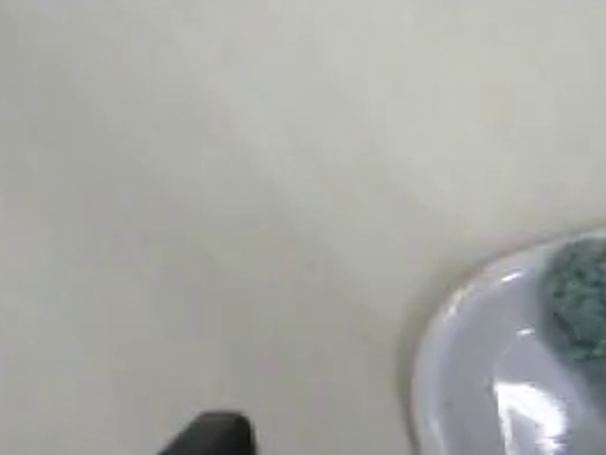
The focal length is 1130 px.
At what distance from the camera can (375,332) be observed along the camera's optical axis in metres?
0.263

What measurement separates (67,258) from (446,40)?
0.101 metres

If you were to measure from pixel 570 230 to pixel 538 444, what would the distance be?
0.050 meters

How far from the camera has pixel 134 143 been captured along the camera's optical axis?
26.7cm

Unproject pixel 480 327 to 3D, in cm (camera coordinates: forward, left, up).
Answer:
(26.0, -4.1, -2.3)

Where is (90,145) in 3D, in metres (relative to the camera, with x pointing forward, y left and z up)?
(0.267, 0.049, 0.019)

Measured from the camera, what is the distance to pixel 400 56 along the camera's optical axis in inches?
10.42

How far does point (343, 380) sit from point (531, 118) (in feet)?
0.248

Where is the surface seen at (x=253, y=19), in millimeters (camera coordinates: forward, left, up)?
(267, 11, 49)

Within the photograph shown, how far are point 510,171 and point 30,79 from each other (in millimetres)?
113

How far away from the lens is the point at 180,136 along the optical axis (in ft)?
0.874

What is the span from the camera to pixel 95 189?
0.267 m

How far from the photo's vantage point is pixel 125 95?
26.7cm

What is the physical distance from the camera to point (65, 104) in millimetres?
268

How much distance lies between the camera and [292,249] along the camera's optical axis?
26.5 centimetres

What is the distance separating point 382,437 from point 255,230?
0.056 metres

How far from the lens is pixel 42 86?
26.8 cm

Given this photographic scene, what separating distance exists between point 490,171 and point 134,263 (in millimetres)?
85
